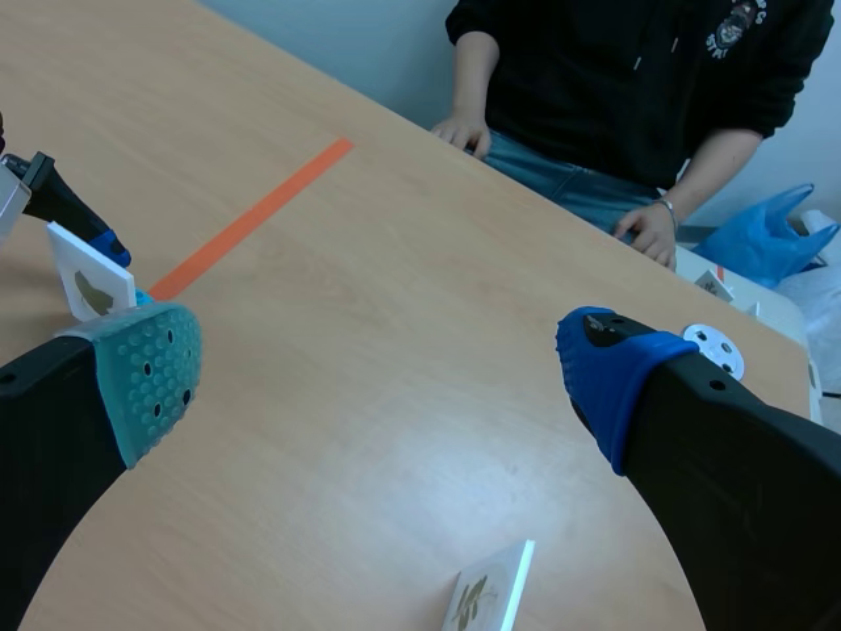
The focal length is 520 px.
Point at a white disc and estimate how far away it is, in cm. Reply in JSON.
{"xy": [716, 347], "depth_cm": 58.8}
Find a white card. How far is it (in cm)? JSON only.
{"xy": [97, 285], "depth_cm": 33.6}
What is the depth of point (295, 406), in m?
0.393
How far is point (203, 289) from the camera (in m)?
0.429
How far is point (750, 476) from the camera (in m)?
0.068
